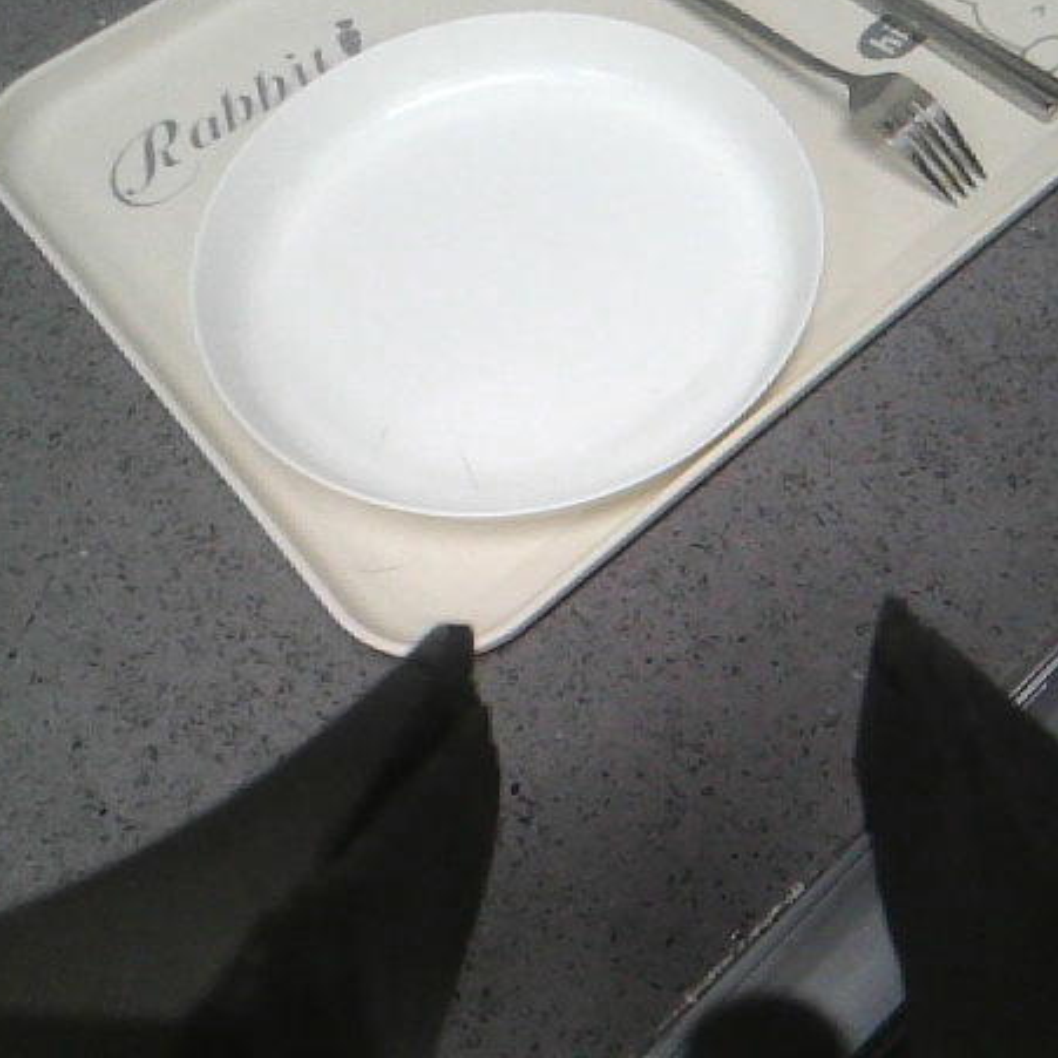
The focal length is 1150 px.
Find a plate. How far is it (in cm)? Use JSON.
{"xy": [505, 270], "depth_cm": 35.1}
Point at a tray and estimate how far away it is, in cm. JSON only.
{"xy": [104, 148], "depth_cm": 38.5}
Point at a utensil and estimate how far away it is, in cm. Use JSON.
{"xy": [897, 113], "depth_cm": 35.7}
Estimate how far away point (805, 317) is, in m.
0.322
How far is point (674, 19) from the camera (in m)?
0.403
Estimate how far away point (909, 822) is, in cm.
10.6
